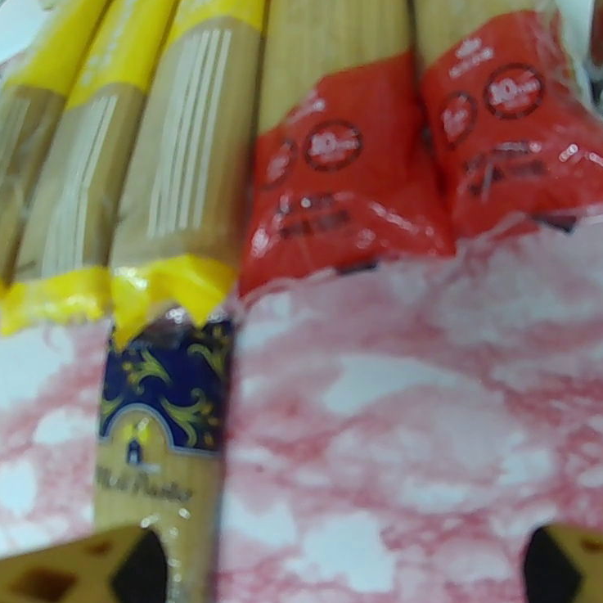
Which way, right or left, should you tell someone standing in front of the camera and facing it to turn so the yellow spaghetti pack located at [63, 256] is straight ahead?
right
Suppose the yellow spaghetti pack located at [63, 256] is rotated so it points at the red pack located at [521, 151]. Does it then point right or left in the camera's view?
right
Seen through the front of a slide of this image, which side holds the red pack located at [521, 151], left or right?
right
